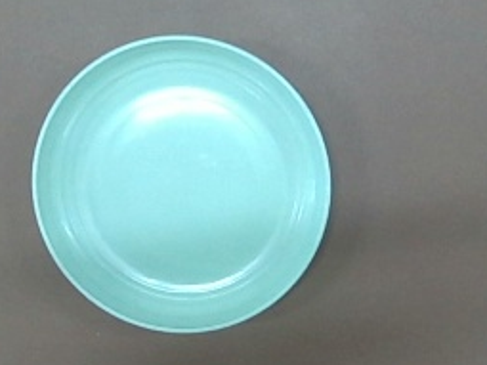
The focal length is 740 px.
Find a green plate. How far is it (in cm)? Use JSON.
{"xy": [182, 186], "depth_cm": 50.8}
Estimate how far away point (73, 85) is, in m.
0.478
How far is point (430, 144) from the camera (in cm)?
50.6
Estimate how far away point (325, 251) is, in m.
0.521
